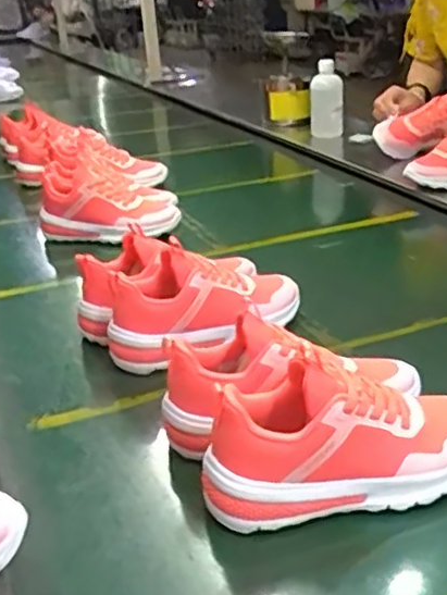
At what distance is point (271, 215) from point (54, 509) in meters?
1.568

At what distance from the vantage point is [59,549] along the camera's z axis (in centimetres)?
53.9

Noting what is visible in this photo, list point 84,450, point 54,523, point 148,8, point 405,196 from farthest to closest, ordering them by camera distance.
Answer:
point 148,8 → point 405,196 → point 84,450 → point 54,523

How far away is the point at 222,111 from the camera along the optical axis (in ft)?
6.612

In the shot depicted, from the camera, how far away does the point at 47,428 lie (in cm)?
68.3

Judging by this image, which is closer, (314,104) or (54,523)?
(54,523)

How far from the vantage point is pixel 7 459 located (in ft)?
2.087

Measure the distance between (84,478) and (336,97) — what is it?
1222mm

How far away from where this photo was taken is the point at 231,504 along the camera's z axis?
20.76 inches

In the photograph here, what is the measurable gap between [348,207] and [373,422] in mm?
990

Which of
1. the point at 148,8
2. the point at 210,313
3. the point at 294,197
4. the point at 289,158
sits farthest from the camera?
the point at 148,8

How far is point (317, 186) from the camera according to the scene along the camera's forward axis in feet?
5.095

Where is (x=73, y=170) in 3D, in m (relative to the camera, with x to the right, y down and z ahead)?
(-0.252, -0.215, 1.177)

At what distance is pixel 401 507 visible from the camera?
53.5 cm

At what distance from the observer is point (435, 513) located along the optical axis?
535 millimetres

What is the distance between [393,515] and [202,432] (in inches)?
6.75

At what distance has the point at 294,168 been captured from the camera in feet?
5.262

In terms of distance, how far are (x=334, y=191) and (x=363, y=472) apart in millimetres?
1029

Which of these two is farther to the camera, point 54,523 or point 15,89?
point 15,89

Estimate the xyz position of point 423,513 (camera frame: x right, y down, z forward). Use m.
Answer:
(0.157, 0.170, 0.534)

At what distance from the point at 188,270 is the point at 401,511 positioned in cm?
33.9

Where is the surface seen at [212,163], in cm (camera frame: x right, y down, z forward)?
(-3.2, -40.6, 209.4)

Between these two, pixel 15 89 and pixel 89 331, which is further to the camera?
pixel 15 89
